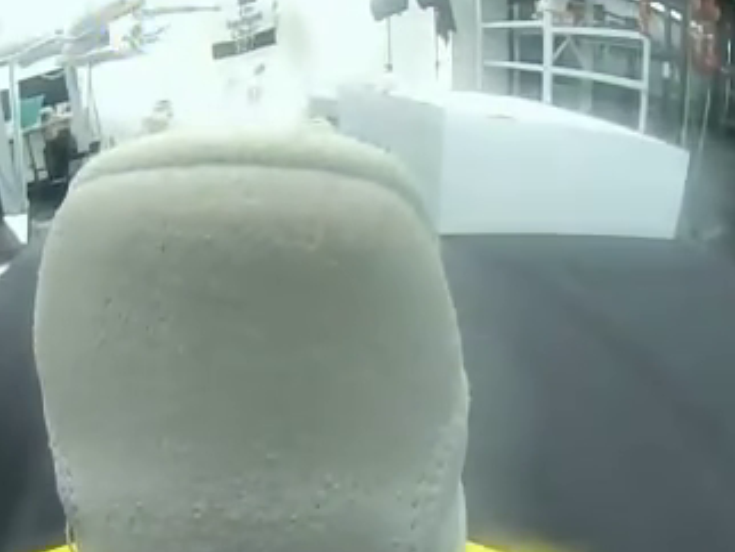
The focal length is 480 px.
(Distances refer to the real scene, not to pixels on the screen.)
Work out how far point 142,459 is from point 423,135. 37.8cm
I need to know if point 615,306 is closer than 10cm to the camera. Answer yes or no. no
Which is nearer to us in this shot, point 532,318 or point 142,459? point 142,459
Depth to point 117,486, please. 5.8cm
Check which of point 154,464 and point 423,135 is farther from the camera. point 423,135
Range to point 256,331? 6.0cm
